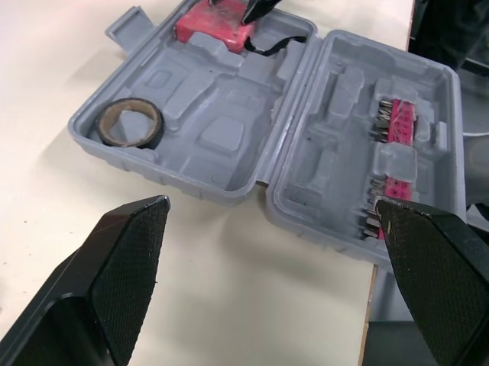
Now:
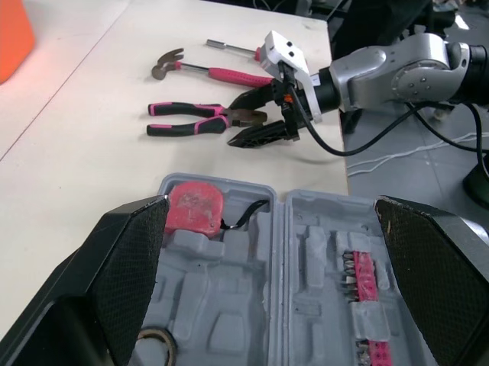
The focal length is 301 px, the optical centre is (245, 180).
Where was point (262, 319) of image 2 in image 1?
[266, 130]
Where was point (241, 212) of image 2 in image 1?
[272, 43]
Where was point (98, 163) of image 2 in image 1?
out of view
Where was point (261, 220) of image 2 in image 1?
[292, 46]
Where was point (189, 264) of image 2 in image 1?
[201, 67]
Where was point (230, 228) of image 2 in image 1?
[255, 50]
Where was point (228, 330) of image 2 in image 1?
[224, 129]
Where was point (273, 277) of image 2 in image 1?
[291, 94]
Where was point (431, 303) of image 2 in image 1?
on the gripper
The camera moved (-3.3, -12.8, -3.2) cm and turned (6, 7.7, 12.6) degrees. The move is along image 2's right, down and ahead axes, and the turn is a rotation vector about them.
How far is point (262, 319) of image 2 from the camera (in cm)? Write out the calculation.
Match in image 1: (266, 130)
Lens distortion: small
With the camera's turn undone = (266, 130) rotated by (-6, -7.7, -12.6) degrees = (218, 163)
Shift in y = 163 - 319 = -156 px
Pixels from centre = 163 - 180 = -17 px
Depth = (focal length × move down - pixels from centre × move ahead) / shift = (301 × (-12.8) - (-17) × (-3.2)) / (-156) = (-3852.8 - 54.4) / (-156) = -3907.2 / (-156) = 25.0 cm
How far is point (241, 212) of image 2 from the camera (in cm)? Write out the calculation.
Match in image 1: (272, 43)
Lens distortion: small
With the camera's turn undone = (272, 43) rotated by (-6, -7.7, -12.6) degrees = (205, 81)
Shift in y = 81 - 212 = -131 px
Pixels from centre = 81 - 180 = -99 px
Depth = (focal length × move down - pixels from centre × move ahead) / shift = (301 × (-12.8) - (-99) × (-3.2)) / (-131) = (-3852.8 - 316.8) / (-131) = -4169.6 / (-131) = 31.8 cm
